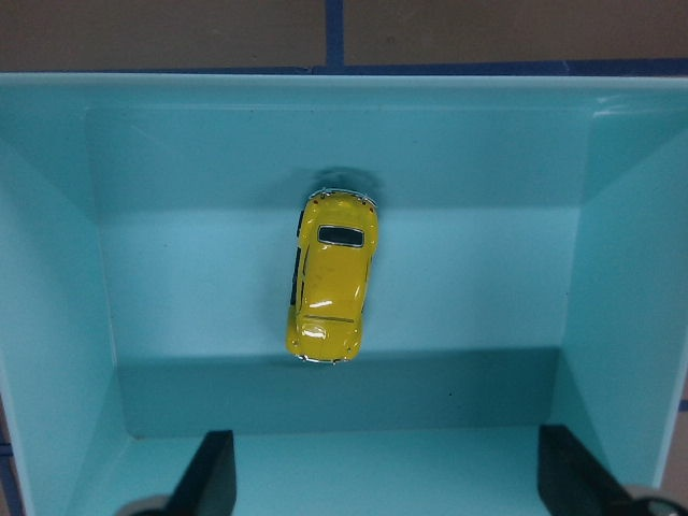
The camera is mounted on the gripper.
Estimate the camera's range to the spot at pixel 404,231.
approximately 31.1 cm
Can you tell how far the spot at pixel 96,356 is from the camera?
approximately 30.2 cm
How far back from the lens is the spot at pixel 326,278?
approximately 28.5 cm
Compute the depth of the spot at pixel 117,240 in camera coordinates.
approximately 30.5 cm
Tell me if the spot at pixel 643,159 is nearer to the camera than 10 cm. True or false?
false
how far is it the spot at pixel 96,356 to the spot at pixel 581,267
approximately 30.6 cm
